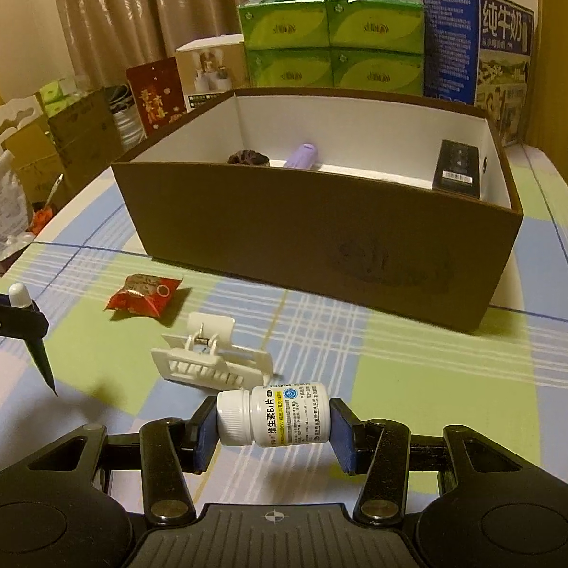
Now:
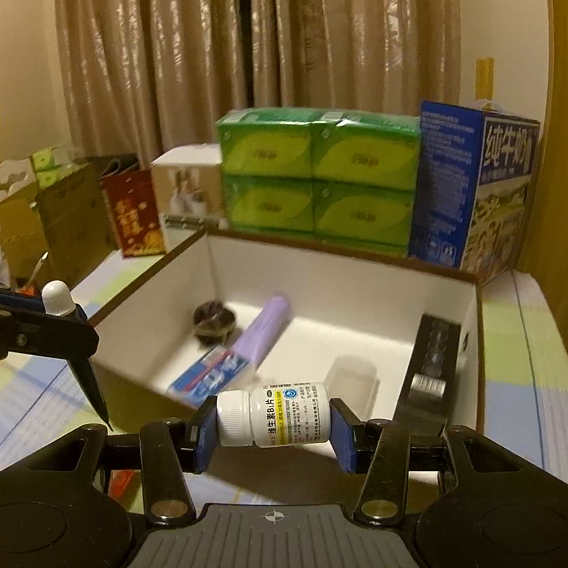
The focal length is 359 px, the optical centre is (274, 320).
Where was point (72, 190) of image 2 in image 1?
[83, 114]
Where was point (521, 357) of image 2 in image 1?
[538, 202]
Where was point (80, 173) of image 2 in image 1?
[89, 98]
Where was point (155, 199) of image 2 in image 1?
[180, 83]
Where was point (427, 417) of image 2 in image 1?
[461, 196]
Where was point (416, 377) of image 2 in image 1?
[446, 172]
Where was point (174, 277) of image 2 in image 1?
[208, 126]
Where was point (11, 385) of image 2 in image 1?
[42, 255]
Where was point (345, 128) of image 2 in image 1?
[356, 3]
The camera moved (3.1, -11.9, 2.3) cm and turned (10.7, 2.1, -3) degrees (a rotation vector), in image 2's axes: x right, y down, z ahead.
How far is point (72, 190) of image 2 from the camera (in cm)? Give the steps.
Same point in image 1: (83, 114)
Lens distortion: too large to triangulate
Depth ≈ 108.3 cm
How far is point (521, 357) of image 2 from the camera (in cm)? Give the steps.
Same point in image 1: (538, 202)
Lens distortion: too large to triangulate
Depth ≈ 38.6 cm
